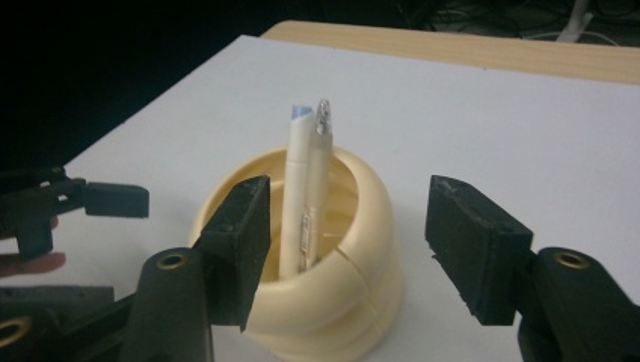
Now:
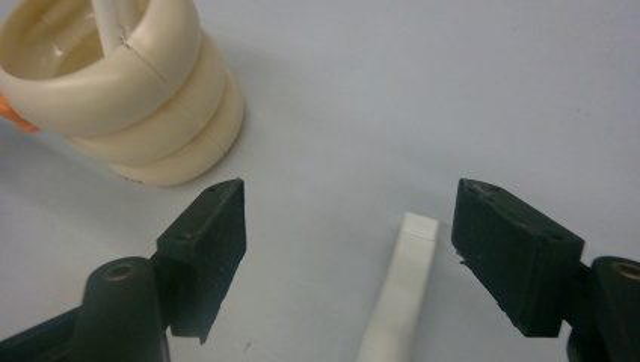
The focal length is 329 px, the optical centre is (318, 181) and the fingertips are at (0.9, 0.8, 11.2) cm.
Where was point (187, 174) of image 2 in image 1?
[351, 359]
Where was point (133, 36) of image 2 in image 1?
[345, 241]
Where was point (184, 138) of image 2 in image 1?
[362, 328]
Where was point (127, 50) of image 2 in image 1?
[339, 255]
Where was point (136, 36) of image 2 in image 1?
[348, 241]
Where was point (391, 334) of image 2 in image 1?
out of view
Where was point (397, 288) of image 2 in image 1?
out of view
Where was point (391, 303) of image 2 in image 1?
out of view
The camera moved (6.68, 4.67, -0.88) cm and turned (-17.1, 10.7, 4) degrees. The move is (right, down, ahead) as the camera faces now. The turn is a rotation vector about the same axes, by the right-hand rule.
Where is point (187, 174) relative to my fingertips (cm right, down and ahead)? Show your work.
In image 1: (351, 359)
Lens distortion: small
Without the rotation = (351, 359) rotated by (17.1, -10.7, -4) degrees = (297, 246)
Parallax in x = 297 − 187 = 110 px
Pixels from centre = 297 − 318 = -21 px
Depth = (focal length × move right − pixels from centre × move ahead) / parallax = (329 × 6.68 − (-21) × (-0.88)) / 110 = (2197.72 − 18.48) / 110 = 2179.24 / 110 = 19.8 cm
Right of the camera = (x − centre x) × depth / focal length = (187 − 318) × 19.8 / 329 = -7.9 cm
Down from the camera = (y − centre y) × depth / focal length = (174 − 181) × 19.8 / 329 = -0.4 cm
Offset = (right, down, depth) − fingertips = (-7.9, -0.4, 19.8) − (0.9, 0.8, 11.2) = (-8.8, -1.2, 8.6) cm
Between the fingers? no
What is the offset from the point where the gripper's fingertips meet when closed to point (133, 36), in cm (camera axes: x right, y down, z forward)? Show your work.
In image 1: (345, 241)
Lens distortion: small
Without the rotation = (345, 241) rotated by (17.1, -10.7, -4) degrees = (284, 142)
Parallax in x = 284 − 133 = 151 px
Pixels from centre = 284 − 318 = -34 px
Depth = (focal length × move right − pixels from centre × move ahead) / parallax = (329 × 6.68 − (-34) × (-0.88)) / 151 = (2197.72 − 29.92) / 151 = 2167.8 / 151 = 14.4 cm
Right of the camera = (x − centre x) × depth / focal length = (133 − 318) × 14.4 / 329 = -8.1 cm
Down from the camera = (y − centre y) × depth / focal length = (36 − 181) × 14.4 / 329 = -6.3 cm
Offset = (right, down, depth) − fingertips = (-8.1, -6.3, 14.4) − (0.9, 0.8, 11.2) = (-9.0, -7.1, 3.2) cm
Between the fingers? no
